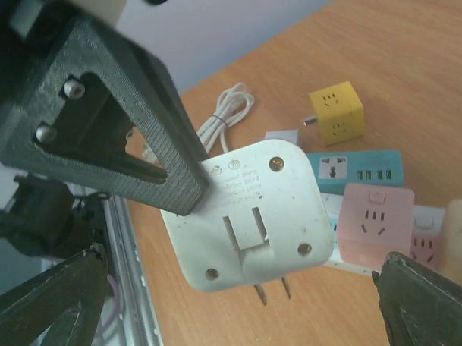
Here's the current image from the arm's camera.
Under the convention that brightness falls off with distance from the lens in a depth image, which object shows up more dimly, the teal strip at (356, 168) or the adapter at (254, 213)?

The teal strip.

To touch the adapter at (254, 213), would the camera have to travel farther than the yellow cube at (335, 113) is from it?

No.

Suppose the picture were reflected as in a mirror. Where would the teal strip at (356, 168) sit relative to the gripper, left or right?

Left.

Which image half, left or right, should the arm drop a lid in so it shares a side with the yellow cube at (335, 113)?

Right.

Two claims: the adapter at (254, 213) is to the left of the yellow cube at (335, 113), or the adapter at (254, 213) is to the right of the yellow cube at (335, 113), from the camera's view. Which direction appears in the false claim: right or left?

Right.

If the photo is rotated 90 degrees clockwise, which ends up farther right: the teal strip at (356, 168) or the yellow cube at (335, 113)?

The yellow cube.

